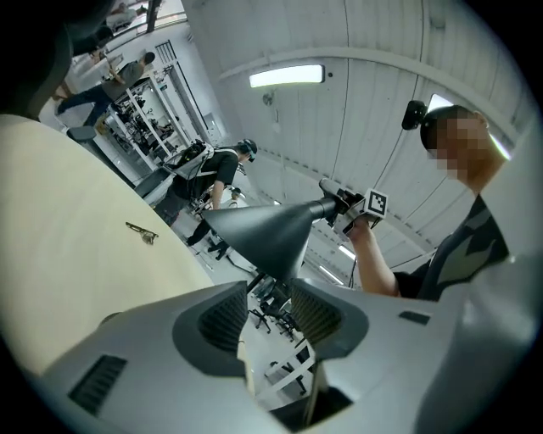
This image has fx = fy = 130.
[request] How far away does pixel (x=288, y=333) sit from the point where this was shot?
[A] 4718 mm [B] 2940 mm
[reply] [B]
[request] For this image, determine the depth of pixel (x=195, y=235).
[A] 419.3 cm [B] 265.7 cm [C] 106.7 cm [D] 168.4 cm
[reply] [B]
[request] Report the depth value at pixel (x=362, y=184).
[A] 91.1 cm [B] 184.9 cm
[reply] [B]
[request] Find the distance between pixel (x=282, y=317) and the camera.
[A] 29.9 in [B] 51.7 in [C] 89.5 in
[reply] [C]
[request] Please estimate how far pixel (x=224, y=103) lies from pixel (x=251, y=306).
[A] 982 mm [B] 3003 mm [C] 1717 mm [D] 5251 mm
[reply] [D]
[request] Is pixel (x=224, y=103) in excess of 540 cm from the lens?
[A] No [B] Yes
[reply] [A]
